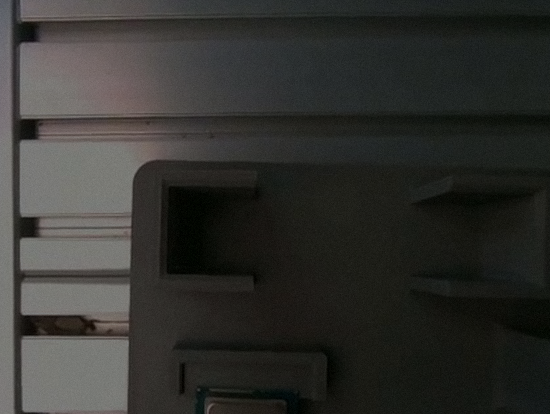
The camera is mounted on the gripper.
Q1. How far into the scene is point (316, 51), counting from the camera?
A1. 217 millimetres

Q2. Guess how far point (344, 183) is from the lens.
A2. 208 millimetres

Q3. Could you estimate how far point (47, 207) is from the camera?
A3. 206 millimetres

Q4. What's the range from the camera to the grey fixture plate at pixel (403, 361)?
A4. 204 millimetres

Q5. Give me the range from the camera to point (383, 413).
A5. 202 millimetres

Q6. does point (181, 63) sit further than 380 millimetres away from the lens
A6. No

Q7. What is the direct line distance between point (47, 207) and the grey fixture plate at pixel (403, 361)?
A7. 154 millimetres

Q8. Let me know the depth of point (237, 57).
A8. 215 millimetres

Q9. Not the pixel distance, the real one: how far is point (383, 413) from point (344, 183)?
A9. 90 millimetres

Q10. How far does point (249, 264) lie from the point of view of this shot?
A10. 203 millimetres

